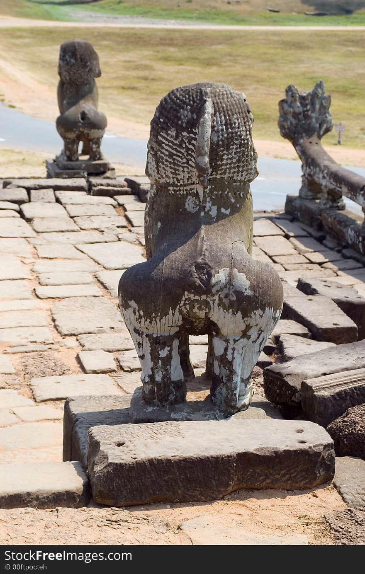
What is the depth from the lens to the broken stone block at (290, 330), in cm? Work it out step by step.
Opposite edges: (269, 337), (308, 330)
True span across the view ≈ 34.3 cm
Span in the image = √((308 - 269)² + (337 - 330)²) = 40 px
Focal length ≈ 1500 px
Distance from the camera = focal length × true span / span in the image = 1500 × 34.3 / 40 = 1286.2 cm
